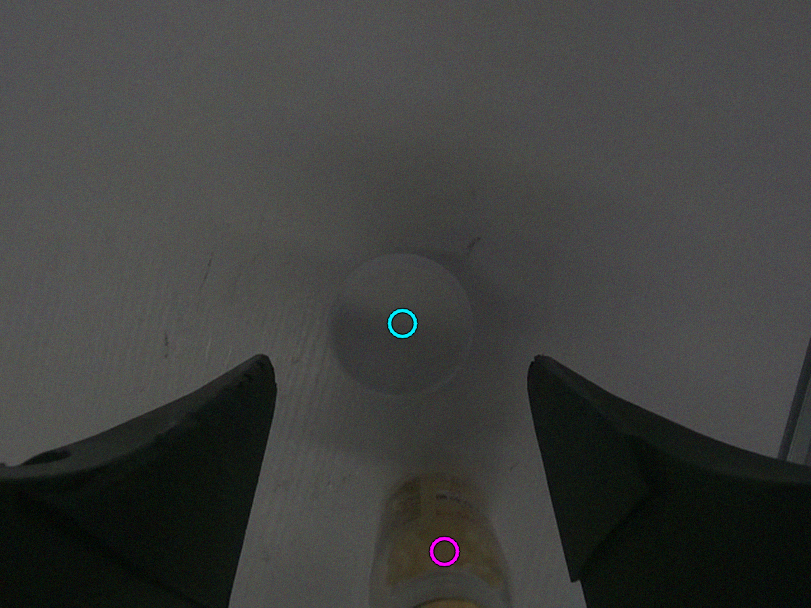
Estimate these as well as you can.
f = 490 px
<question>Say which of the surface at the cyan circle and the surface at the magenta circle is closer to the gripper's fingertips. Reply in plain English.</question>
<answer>Of the surface at the cyan circle and the surface at the magenta circle, the one with less distance to the fingertips is the surface at the cyan circle.</answer>
